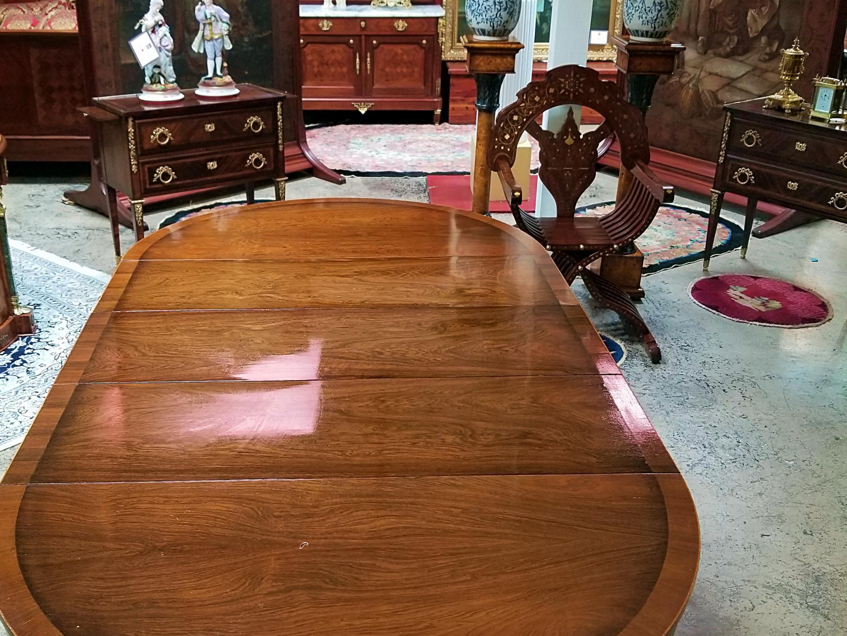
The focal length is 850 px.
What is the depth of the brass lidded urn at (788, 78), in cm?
407.4
